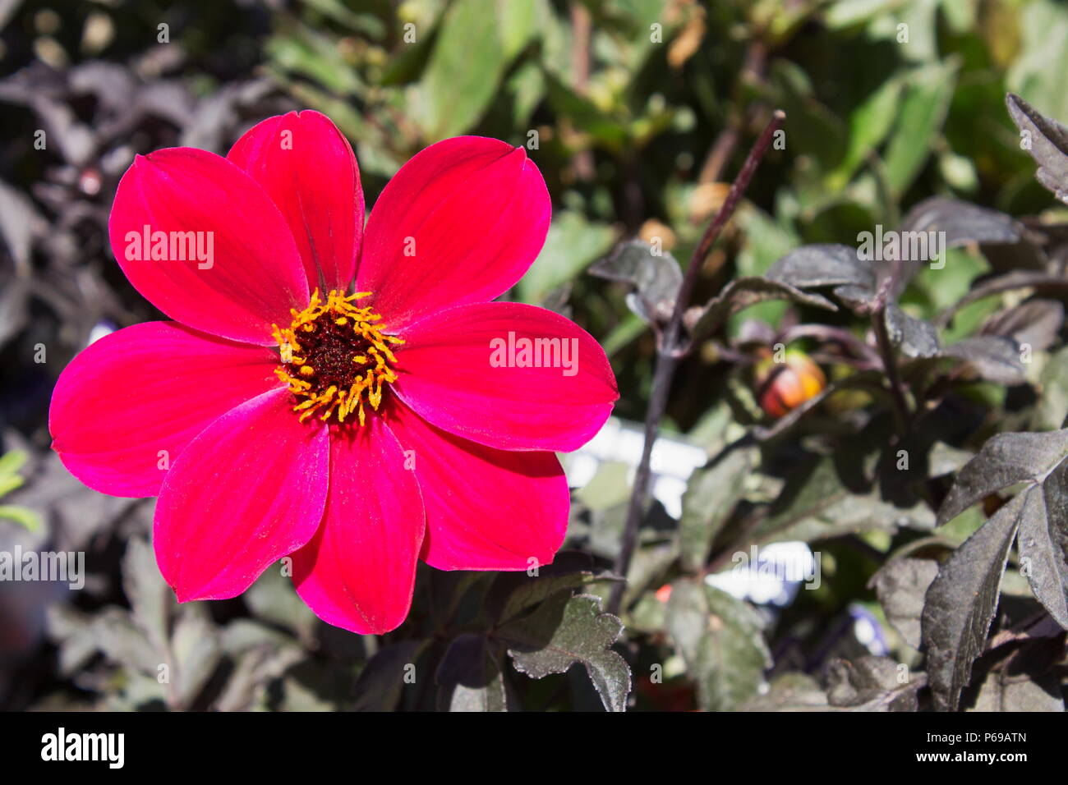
(1) distance from camera to the red flower petal located at (149, 401)?
[A] 105.0 centimeters
[B] 51.1 centimeters
[C] 24.9 centimeters
Solution: C
(2) Next, the distance between the yellow stamen cluster located at (335, 357) and the plant stem located at (672, 352).
[A] 10.8 centimeters
[B] 6.3 centimeters
[C] 18.7 centimeters
Solution: B
(3) i need the depth for the spot at pixel (570, 645)
[A] 16.1 centimeters
[B] 25.1 centimeters
Solution: B
(4) I want to know how far the green leaf located at (965, 604) is from the camera.
[A] 37.8 centimeters
[B] 24.4 centimeters
Solution: B
